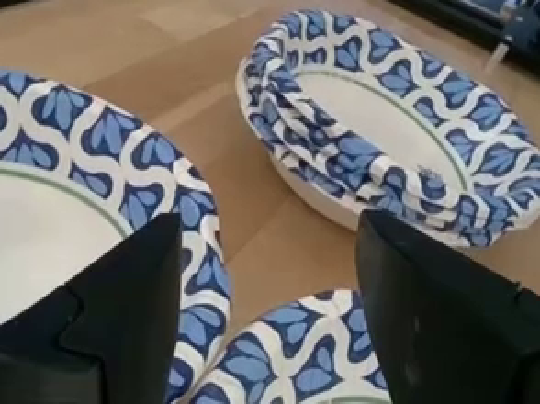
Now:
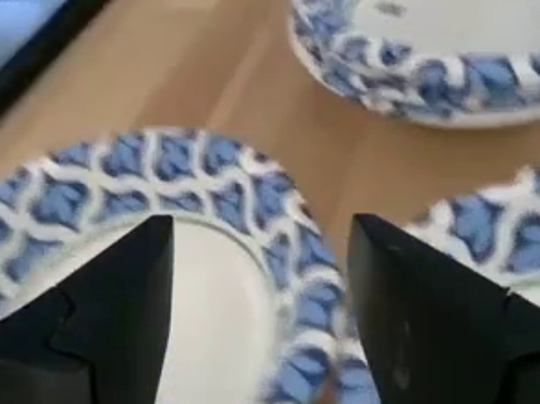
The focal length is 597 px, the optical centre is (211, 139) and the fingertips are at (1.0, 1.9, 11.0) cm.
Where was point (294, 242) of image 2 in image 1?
[197, 261]
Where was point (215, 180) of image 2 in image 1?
[139, 175]
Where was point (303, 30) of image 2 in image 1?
[254, 72]
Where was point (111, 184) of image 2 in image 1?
[31, 127]
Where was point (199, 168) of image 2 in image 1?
[128, 156]
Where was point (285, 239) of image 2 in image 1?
[188, 255]
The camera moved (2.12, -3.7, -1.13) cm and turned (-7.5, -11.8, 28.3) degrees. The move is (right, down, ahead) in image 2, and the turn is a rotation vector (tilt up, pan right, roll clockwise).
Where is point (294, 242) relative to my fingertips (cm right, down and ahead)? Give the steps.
Same point in image 1: (197, 261)
Lens distortion: small
Corrected for the turn = (197, 261) rotated by (7.5, 11.8, -28.3) degrees = (357, 148)
Parallax in y = 148 - 242 = -94 px
Pixels from centre = 148 - 139 = 9 px
Depth = (focal length * move down - pixels from centre * move ahead) / parallax = (597 * (-3.7) - 9 * (-1.13)) / (-94) = (-2208.9 - (-10.17)) / (-94) = -2198.73 / (-94) = 23.4 cm
Right of the camera = (x - centre x) * depth / focal length = (294 - 211) * 23.4 / 597 = 3.3 cm
Down from the camera = (y - centre y) * depth / focal length = (242 - 139) * 23.4 / 597 = 4.0 cm
From the fingertips = (right, down, depth) - fingertips = (3.3, 4.0, 23.4) - (1.0, 1.9, 11.0) = (2.3, 2.1, 12.4) cm
If I closed now, would that point be between the fingertips? no
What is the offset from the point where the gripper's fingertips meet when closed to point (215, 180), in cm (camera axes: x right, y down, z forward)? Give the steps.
Same point in image 1: (139, 175)
Lens distortion: small
Corrected for the turn = (139, 175) rotated by (7.5, 11.8, -28.3) degrees = (264, 100)
Parallax in y = 100 - 180 = -80 px
Pixels from centre = 100 - 139 = -39 px
Depth = (focal length * move down - pixels from centre * move ahead) / parallax = (597 * (-3.7) - (-39) * (-1.13)) / (-80) = (-2208.9 - 44.07) / (-80) = -2252.97 / (-80) = 28.2 cm
Right of the camera = (x - centre x) * depth / focal length = (215 - 211) * 28.2 / 597 = 0.2 cm
Down from the camera = (y - centre y) * depth / focal length = (180 - 139) * 28.2 / 597 = 1.9 cm
From the fingertips = (right, down, depth) - fingertips = (0.2, 1.9, 28.2) - (1.0, 1.9, 11.0) = (-0.8, 0.0, 17.2) cm
If I closed now, would that point be between the fingertips? no
